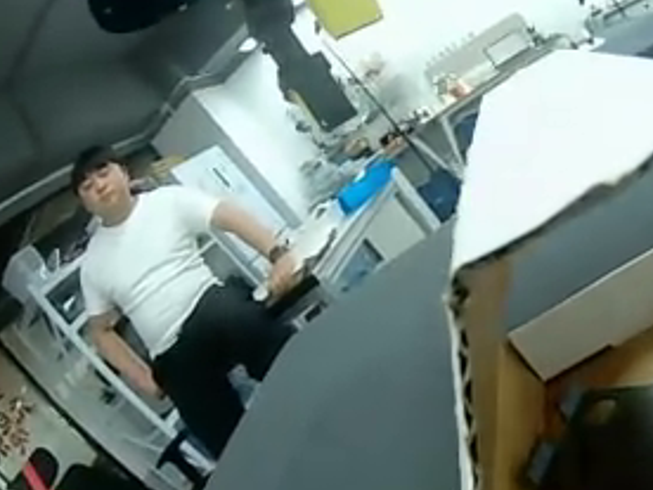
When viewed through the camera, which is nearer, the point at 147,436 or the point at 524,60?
the point at 147,436

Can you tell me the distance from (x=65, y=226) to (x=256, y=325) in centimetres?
337.1

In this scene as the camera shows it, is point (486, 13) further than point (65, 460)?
Yes

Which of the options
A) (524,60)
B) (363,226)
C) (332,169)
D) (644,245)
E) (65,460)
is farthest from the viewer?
(332,169)

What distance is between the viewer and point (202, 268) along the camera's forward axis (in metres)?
1.679

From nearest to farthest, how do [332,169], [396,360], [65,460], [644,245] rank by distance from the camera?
[644,245], [396,360], [65,460], [332,169]

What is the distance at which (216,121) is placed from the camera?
4.580m

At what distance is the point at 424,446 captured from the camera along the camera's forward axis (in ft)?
1.046

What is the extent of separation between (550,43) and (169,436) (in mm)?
3996

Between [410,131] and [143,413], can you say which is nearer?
[143,413]

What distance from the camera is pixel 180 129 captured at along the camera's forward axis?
4.703 metres

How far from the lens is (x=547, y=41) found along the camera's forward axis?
365.4 centimetres

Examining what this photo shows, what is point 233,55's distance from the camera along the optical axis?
15.660ft

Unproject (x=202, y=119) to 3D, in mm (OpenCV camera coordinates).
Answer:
(-1232, -1216, 4616)

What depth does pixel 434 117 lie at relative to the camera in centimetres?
414.7

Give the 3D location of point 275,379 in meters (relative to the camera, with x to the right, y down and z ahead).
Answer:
(-0.085, 0.206, 0.765)

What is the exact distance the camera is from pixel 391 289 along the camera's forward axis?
2.248ft

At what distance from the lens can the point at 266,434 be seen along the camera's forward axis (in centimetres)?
59.9

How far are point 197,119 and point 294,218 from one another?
1387 mm

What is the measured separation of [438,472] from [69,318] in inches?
116.82

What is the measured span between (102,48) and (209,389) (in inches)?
145.60

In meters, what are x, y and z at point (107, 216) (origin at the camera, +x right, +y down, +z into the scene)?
(-0.745, -0.126, 1.577)

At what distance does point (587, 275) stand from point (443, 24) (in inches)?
172.32
